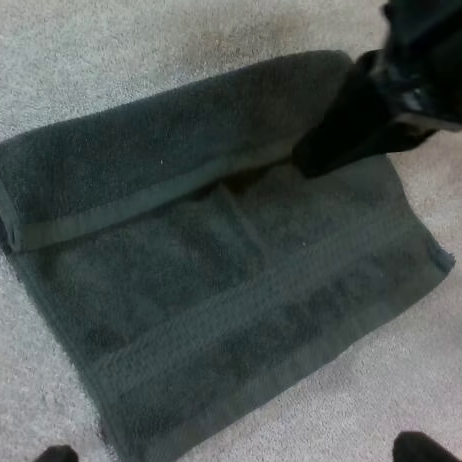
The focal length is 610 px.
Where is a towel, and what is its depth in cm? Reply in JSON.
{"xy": [206, 281], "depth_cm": 35.8}
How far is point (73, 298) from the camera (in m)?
0.32
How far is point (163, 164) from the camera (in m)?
0.36
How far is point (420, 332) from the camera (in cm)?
40.9
